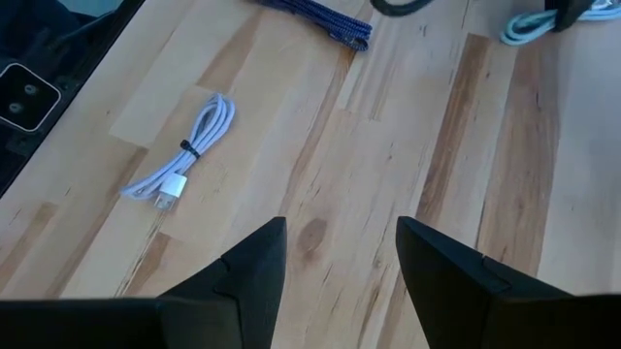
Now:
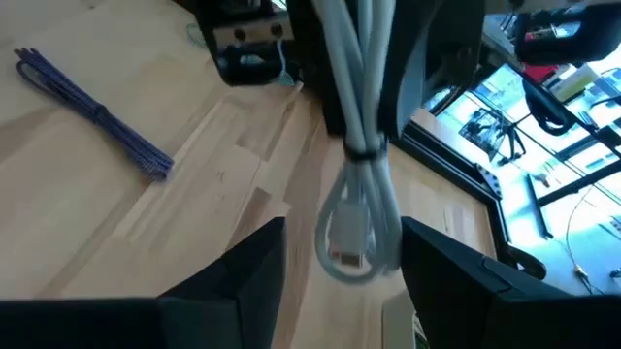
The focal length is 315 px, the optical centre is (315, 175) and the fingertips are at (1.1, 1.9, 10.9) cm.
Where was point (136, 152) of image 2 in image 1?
[333, 27]
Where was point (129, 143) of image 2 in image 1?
[323, 17]
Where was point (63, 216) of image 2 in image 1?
[293, 100]
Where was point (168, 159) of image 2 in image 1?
[365, 25]
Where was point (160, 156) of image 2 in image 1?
[356, 23]
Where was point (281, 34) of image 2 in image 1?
out of view
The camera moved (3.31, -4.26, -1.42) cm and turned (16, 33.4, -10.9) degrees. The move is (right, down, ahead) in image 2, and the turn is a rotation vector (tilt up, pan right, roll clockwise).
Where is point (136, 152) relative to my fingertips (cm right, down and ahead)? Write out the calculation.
Same point in image 1: (333, 27)
Lens distortion: small
Without the rotation = (333, 27) rotated by (-16, -33.4, 10.9) degrees = (162, 103)
Disparity in y = 103 - 152 = -49 px
Pixels from centre = 103 - 175 = -72 px
Depth = (focal length * move down - pixels from centre * move ahead) / disparity = (315 * (-4.26) - (-72) * (-1.42)) / (-49) = (-1341.9 - 102.24) / (-49) = -1444.14 / (-49) = 29.5 cm
Right of the camera ~ -17.0 cm
Down from the camera ~ -2.2 cm
From the fingertips = (right, down, depth) - fingertips = (-17.0, -2.2, 29.5) - (1.1, 1.9, 10.9) = (-18.1, -4.1, 18.6) cm
Between the fingers? no
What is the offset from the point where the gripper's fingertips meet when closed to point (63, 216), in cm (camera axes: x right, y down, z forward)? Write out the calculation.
Same point in image 1: (293, 100)
Lens distortion: small
Without the rotation = (293, 100) rotated by (-16, -33.4, 10.9) degrees = (90, 161)
Disparity in y = 161 - 216 = -55 px
Pixels from centre = 161 - 175 = -14 px
Depth = (focal length * move down - pixels from centre * move ahead) / disparity = (315 * (-4.26) - (-14) * (-1.42)) / (-55) = (-1341.9 - 19.88) / (-55) = -1361.78 / (-55) = 24.8 cm
Right of the camera ~ -20.2 cm
Down from the camera ~ 3.3 cm
From the fingertips = (right, down, depth) - fingertips = (-20.2, 3.3, 24.8) - (1.1, 1.9, 10.9) = (-21.3, 1.4, 13.9) cm
Between the fingers? no
